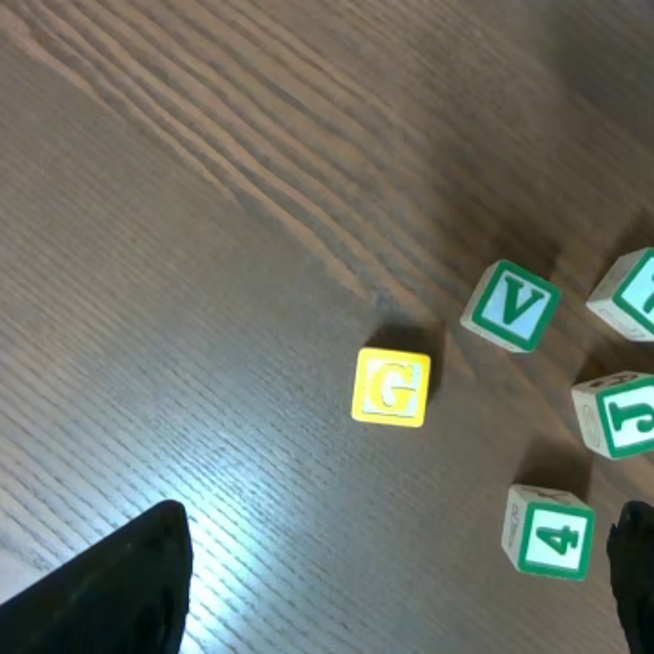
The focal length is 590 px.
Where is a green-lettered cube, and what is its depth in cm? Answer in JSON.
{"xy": [547, 529], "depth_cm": 24.7}
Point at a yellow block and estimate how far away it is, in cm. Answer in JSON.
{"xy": [389, 393], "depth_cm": 24.5}
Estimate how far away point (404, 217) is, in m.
0.28
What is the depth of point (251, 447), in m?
0.27
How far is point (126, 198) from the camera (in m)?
0.27
